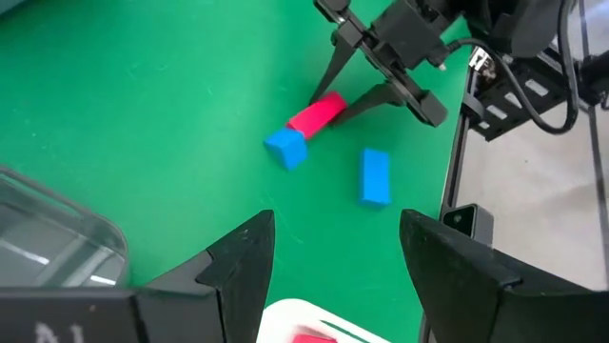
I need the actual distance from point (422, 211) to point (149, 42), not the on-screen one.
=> ~34.9 cm
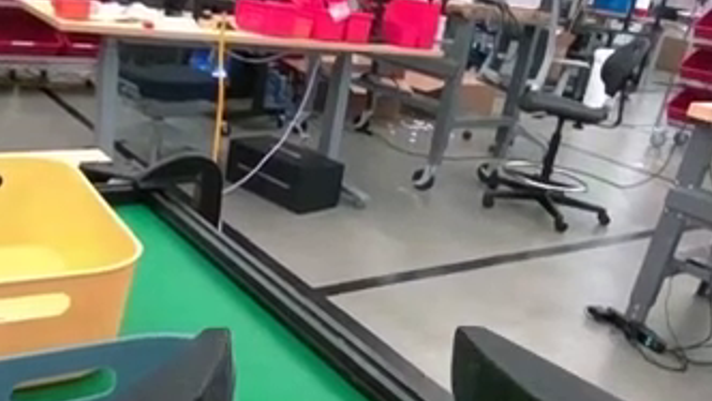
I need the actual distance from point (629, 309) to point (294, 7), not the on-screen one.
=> ~160.5 cm
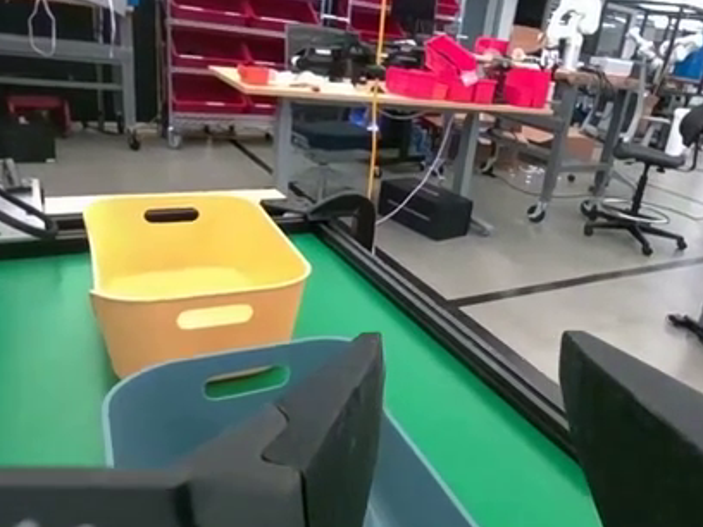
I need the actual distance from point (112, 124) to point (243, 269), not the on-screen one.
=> ~369.7 cm
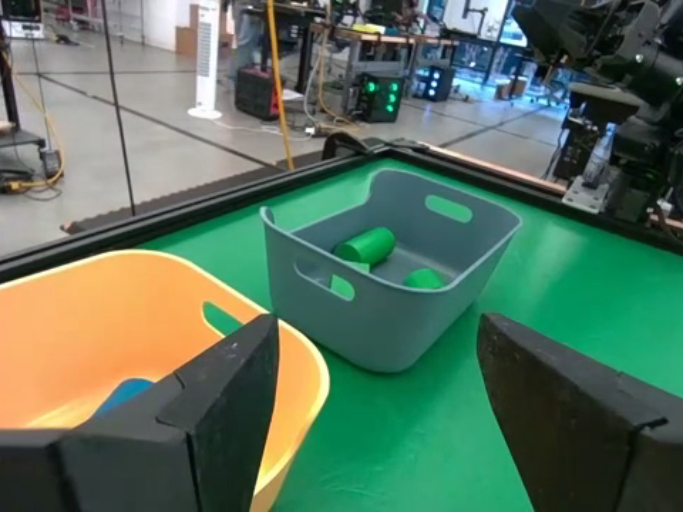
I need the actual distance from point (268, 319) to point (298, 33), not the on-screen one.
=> ~501.6 cm
